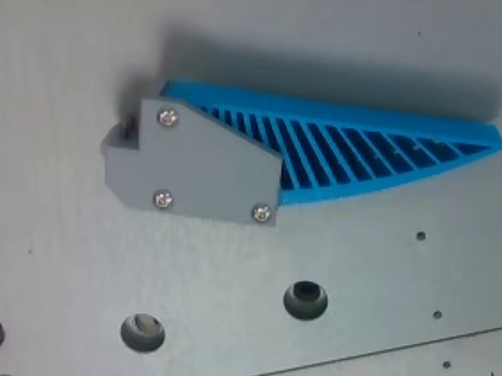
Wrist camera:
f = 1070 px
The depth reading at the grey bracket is 38.1 centimetres.
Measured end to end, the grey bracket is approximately 6.2 centimetres.
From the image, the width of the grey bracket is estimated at 3.8 centimetres.
